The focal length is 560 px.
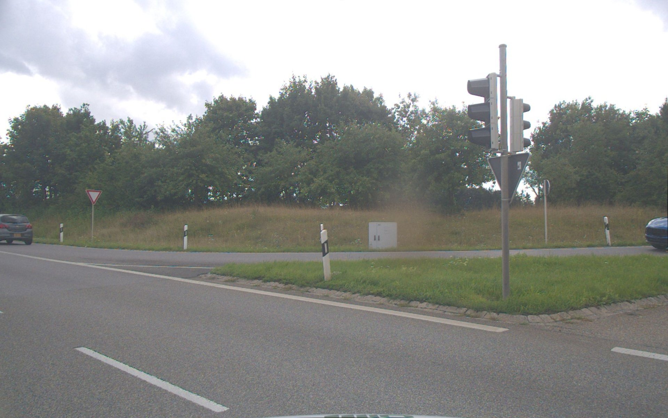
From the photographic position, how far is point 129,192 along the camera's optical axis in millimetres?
38419

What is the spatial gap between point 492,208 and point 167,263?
21940 mm

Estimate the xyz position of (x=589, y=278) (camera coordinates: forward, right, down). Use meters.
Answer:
(10.35, 4.61, 1.27)

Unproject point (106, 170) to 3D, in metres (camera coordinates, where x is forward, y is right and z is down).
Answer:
(44.99, -18.64, -2.70)

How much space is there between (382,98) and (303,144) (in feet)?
35.9

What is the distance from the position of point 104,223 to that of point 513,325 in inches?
1477

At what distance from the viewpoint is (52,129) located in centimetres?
4896

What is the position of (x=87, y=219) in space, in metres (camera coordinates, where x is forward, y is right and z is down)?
(41.87, -18.77, 1.00)

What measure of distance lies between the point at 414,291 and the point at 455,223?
20.0 meters

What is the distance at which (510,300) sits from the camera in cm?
816

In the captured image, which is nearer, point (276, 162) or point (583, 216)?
point (583, 216)

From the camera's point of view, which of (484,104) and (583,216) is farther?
(583,216)

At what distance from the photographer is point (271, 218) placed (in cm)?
3258

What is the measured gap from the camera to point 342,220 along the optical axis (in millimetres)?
29972

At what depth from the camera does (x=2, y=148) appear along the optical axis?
48.6m

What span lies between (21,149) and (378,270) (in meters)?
46.5

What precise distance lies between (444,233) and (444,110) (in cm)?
711

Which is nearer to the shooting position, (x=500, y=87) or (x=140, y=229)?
(x=500, y=87)

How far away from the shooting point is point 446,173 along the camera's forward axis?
3143 centimetres

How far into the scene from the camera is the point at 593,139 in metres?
42.6

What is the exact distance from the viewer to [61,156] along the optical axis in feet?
162

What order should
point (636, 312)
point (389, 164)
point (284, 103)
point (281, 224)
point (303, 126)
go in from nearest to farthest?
1. point (636, 312)
2. point (281, 224)
3. point (389, 164)
4. point (303, 126)
5. point (284, 103)

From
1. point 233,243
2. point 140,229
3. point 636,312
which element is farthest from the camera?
point 140,229
